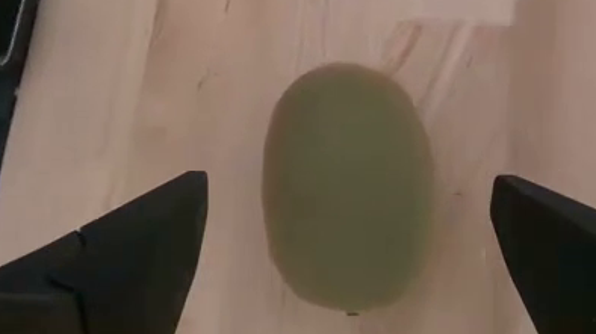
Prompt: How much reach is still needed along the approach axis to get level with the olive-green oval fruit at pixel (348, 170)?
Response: 19 millimetres

